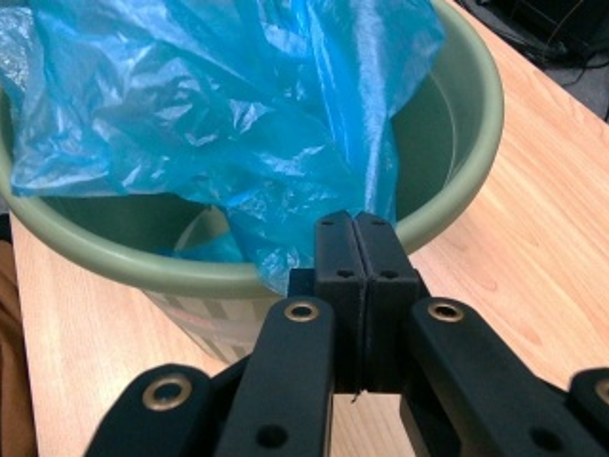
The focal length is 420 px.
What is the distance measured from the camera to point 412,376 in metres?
0.074

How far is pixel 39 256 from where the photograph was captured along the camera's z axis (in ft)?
1.136

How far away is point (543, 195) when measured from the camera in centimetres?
39.6

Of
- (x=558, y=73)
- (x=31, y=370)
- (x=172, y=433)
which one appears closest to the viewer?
(x=172, y=433)

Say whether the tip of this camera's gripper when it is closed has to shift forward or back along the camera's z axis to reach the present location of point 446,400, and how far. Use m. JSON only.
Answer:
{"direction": "back", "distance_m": 0.055}

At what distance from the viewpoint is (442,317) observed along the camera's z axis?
0.230 feet

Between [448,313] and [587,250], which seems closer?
[448,313]

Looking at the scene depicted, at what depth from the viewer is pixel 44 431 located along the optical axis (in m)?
0.273

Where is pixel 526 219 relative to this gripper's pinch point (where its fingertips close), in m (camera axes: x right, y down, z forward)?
(0.195, -0.014, 0.266)

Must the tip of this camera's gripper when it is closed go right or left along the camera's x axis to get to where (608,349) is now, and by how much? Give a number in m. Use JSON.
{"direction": "right", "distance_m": 0.223}

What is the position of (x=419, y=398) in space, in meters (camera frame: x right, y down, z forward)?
(0.020, 0.030, 0.072)

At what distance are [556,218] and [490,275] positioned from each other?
99 millimetres

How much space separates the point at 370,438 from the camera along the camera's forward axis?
0.903 feet

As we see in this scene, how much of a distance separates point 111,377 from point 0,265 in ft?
0.611

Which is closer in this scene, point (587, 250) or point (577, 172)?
point (587, 250)

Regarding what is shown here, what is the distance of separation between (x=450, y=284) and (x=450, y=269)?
0.015 metres

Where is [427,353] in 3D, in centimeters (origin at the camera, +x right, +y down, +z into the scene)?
(1.9, 2.0, 6.5)

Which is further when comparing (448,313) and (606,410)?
(448,313)

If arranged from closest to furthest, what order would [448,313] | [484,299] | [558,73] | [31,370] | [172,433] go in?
[172,433], [448,313], [31,370], [484,299], [558,73]

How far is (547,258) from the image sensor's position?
14.06 inches

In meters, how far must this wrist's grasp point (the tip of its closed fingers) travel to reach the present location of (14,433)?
0.312

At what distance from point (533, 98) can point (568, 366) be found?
315 mm

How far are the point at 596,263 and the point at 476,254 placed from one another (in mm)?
105

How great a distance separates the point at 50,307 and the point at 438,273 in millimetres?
312

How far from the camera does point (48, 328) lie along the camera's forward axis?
0.311 metres

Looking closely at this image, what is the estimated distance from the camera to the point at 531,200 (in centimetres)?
39.1

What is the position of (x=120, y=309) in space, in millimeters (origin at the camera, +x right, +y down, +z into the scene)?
(-143, 63, 322)
